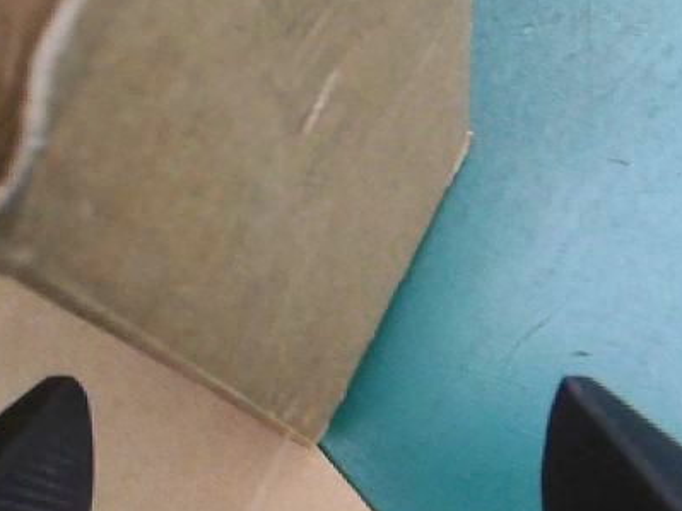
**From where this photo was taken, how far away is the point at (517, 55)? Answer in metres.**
0.257 m.

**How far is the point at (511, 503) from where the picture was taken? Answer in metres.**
0.237 m.

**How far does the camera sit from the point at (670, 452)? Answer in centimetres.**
10.0 cm.

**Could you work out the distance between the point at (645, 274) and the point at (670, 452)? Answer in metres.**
0.149 m.

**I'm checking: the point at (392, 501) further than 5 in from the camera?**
Yes.

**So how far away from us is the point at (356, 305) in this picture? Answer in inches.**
7.9 in.

